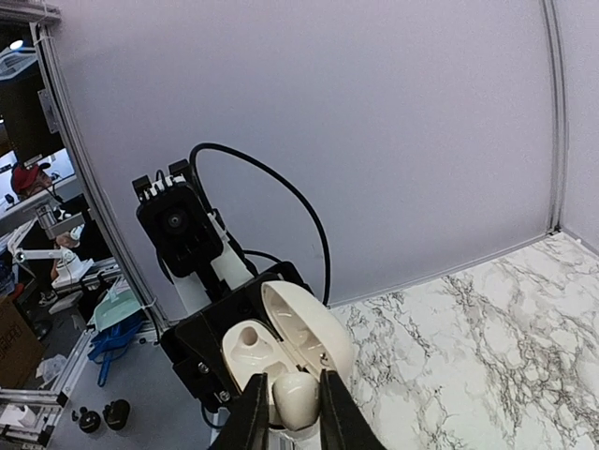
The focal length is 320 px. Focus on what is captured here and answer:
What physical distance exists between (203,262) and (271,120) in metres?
0.414

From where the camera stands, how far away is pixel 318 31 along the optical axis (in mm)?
483

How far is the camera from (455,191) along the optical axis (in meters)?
0.619

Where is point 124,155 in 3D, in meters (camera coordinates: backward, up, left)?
(-0.549, 0.128, 0.317)

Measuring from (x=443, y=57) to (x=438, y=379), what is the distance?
21.89 inches

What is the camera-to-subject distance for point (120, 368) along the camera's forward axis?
1.921ft

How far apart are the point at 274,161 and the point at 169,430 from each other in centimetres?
50.5

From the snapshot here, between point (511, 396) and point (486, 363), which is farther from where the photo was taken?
point (486, 363)

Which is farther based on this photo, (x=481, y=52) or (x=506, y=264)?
(x=506, y=264)

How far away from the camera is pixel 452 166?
596mm

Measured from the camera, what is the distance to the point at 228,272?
0.211 m

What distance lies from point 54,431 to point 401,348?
69.6cm

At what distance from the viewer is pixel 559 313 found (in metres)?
0.419

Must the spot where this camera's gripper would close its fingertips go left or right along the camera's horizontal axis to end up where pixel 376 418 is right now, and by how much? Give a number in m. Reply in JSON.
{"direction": "right", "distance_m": 0.118}

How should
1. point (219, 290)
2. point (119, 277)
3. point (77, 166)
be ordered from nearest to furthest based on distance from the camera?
1. point (219, 290)
2. point (77, 166)
3. point (119, 277)

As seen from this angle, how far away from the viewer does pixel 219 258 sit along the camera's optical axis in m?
0.205

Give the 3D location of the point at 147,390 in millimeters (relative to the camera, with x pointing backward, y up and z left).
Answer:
(-522, -322, 278)

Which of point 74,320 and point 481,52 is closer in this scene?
point 481,52

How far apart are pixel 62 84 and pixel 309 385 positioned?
671mm

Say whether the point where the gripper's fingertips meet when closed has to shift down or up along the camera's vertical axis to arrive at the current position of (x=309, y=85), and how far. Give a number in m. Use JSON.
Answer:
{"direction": "up", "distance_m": 0.287}

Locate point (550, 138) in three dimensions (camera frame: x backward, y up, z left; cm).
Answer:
(-58.0, 20.1, -61.8)

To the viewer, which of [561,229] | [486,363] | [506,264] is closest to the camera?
[486,363]

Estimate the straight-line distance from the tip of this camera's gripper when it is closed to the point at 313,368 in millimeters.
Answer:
18

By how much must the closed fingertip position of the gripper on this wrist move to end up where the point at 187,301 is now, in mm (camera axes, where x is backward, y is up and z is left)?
(-109, 0, 70)

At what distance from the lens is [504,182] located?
61.7 cm

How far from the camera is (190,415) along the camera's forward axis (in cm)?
45.7

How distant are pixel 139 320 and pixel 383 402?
1.990 ft
